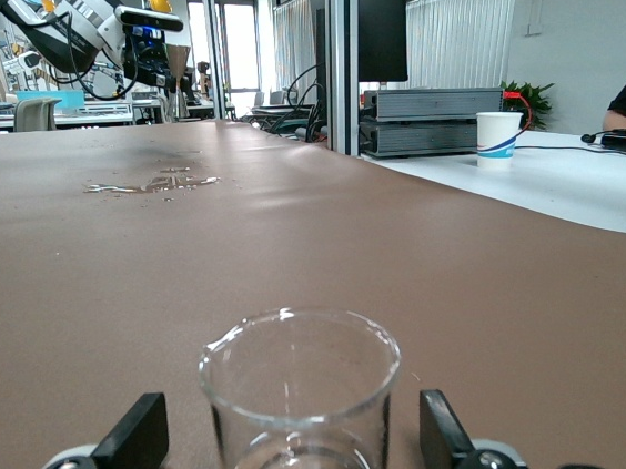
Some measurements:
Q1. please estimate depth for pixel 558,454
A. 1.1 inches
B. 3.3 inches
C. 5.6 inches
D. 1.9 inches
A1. C.

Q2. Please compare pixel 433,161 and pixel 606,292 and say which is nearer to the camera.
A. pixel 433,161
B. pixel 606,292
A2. B.

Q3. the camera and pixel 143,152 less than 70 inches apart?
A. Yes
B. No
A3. A.

